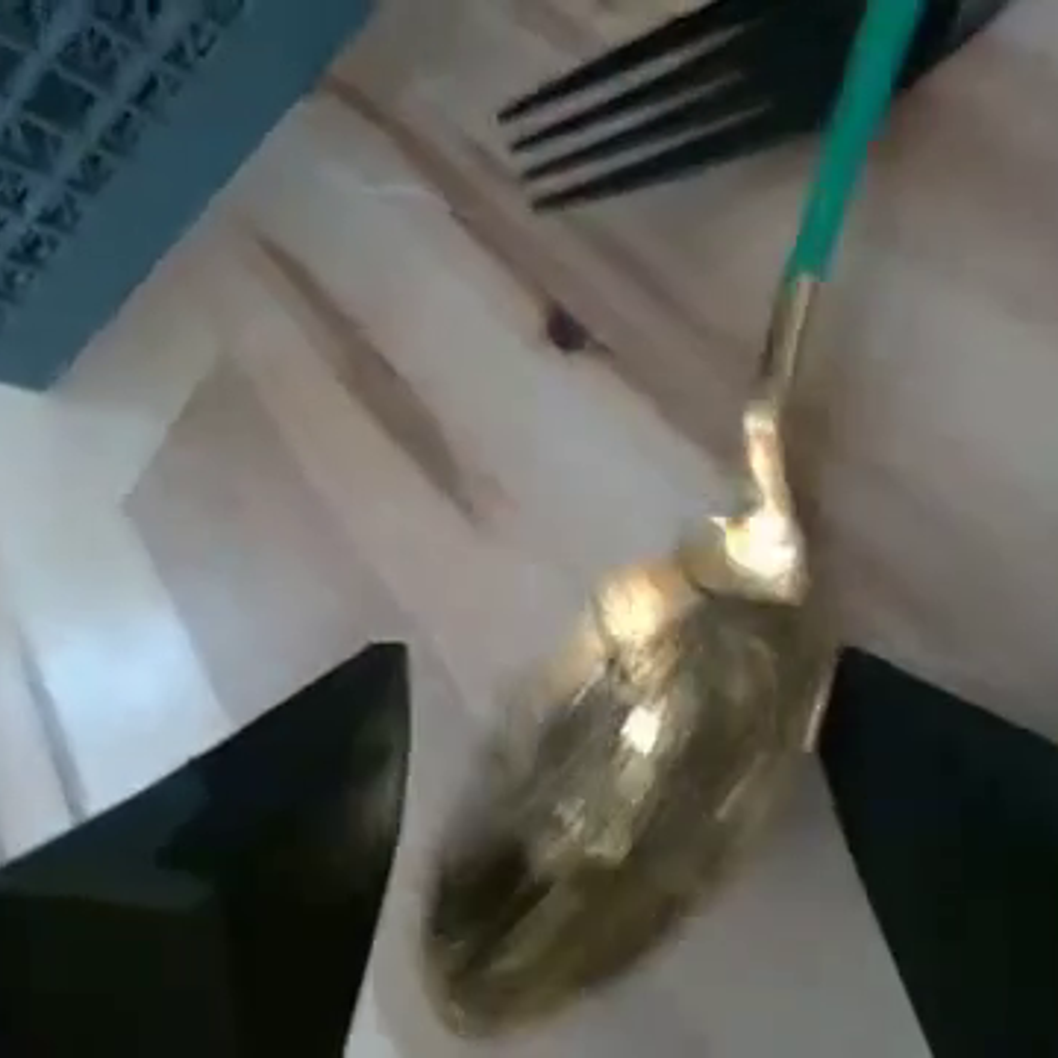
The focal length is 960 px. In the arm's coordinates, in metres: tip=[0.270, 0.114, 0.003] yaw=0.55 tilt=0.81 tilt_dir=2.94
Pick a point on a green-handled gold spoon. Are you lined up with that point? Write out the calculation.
Green-handled gold spoon: pixel (659, 733)
Going straight down, the gripper lands at: (671, 687)
Offset right in the picture ≈ -0.001 m
Offset up in the picture ≈ -0.006 m
Picture right, in the arm's axes = (cos(yaw), sin(yaw)) = (cos(0.55), sin(0.55)) = (0.853, 0.523)
Picture up, in the arm's axes = (-sin(yaw), cos(yaw)) = (-0.523, 0.853)
Move = offset right × picture right + offset up × picture up = -0.001 × (0.853, 0.523) + (-0.006) × (-0.523, 0.853) = (0.002, -0.006) m
New position = tip + move = (0.270, 0.114) + (0.002, -0.006) = (0.272, 0.108) m
Distance to move = √(0.002² + (-0.006)²) = 0.006 m
Lined up (within 0.02 m)? 0.006 < 0.02, so yes
